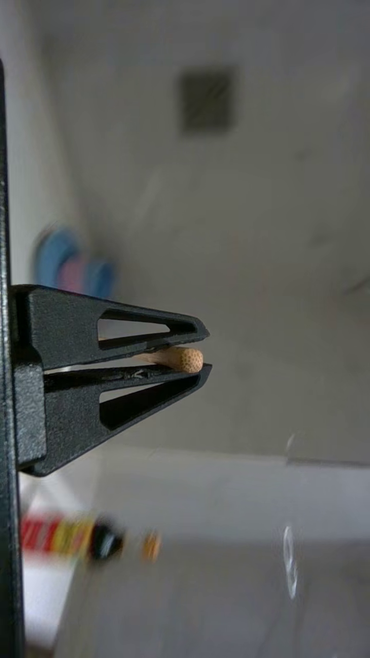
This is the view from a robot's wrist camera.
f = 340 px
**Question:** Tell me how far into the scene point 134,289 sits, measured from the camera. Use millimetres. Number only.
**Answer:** 813

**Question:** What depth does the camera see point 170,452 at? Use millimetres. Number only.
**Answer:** 513

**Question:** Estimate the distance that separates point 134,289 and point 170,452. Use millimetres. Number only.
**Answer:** 424

